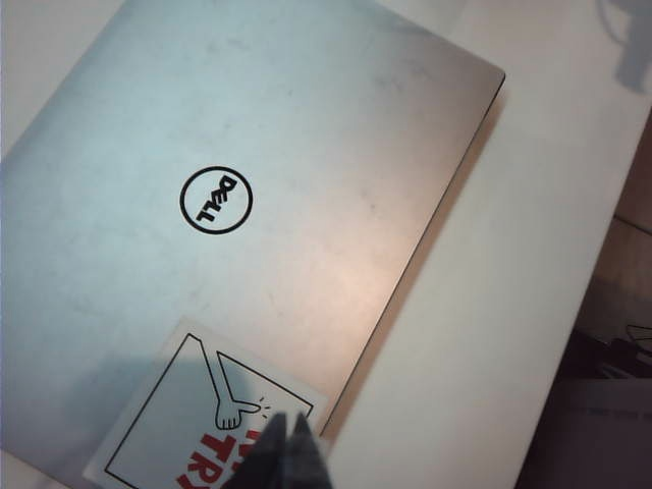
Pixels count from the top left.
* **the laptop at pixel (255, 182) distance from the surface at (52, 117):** 5 inches.
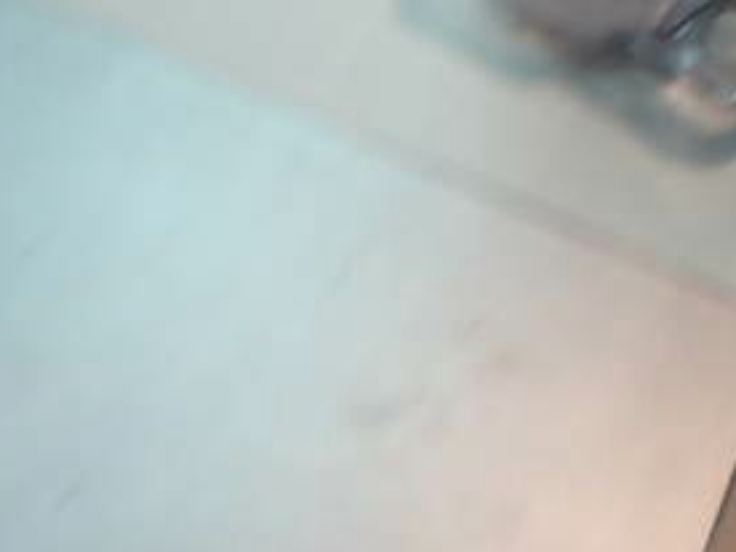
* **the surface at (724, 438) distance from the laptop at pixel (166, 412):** 4 inches.
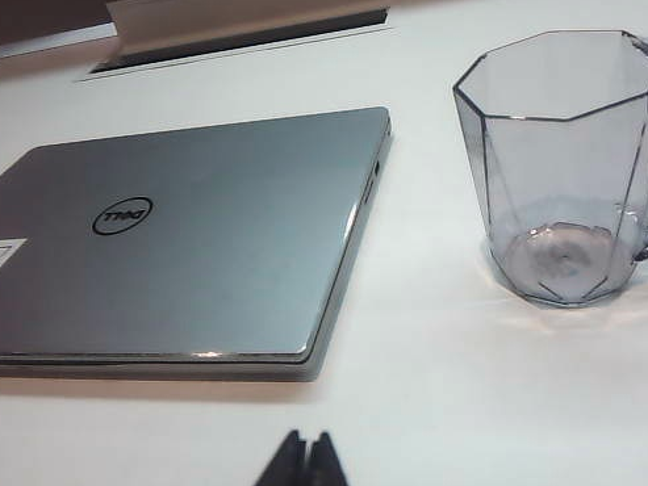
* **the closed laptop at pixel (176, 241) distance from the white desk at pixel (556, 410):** 9 inches.
